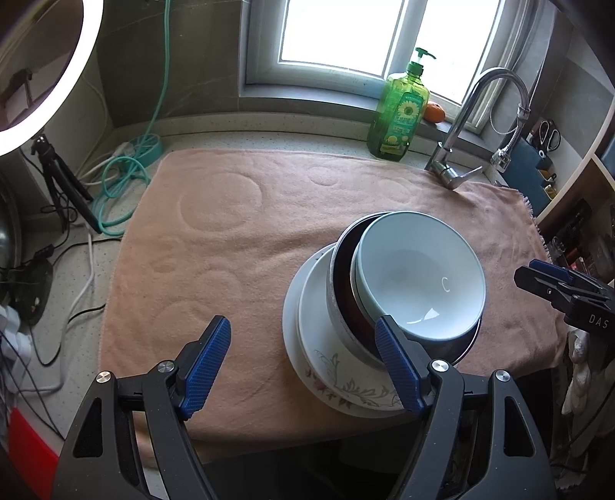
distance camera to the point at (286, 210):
31.7 centimeters.
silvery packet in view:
No.
